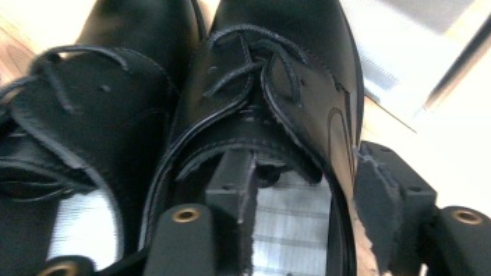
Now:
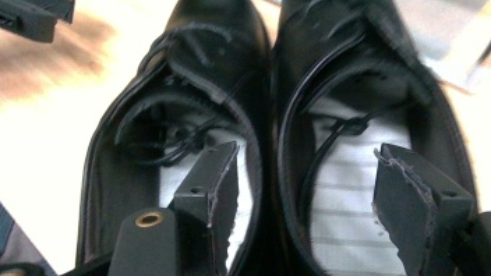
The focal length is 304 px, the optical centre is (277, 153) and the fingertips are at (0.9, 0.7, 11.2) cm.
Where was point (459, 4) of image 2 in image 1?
[423, 24]
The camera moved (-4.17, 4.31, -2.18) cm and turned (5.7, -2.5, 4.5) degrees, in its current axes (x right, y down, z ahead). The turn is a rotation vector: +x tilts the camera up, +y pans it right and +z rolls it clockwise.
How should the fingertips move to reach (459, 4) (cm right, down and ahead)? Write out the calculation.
Same point in image 1: (423, 24)
Lens distortion: small
Corrected for the turn = (423, 24) rotated by (-5.7, 2.5, -4.5) degrees = (424, 45)
Parallax in y = 45 - 4 = 41 px
Pixels from centre = 45 - 153 = -108 px
Depth = (focal length * move down - pixels from centre * move ahead) / parallax = (304 * 4.31 - (-108) * (-2.18)) / 41 = (1310.24 - 235.44) / 41 = 1074.8 / 41 = 26.2 cm
Right of the camera ≈ 15.9 cm
Down from the camera ≈ -13.0 cm
Offset = (right, down, depth) - fingertips = (15.9, -13.0, 26.2) - (0.9, 0.7, 11.2) = (15.0, -13.7, 15.0) cm
Between the fingers? no
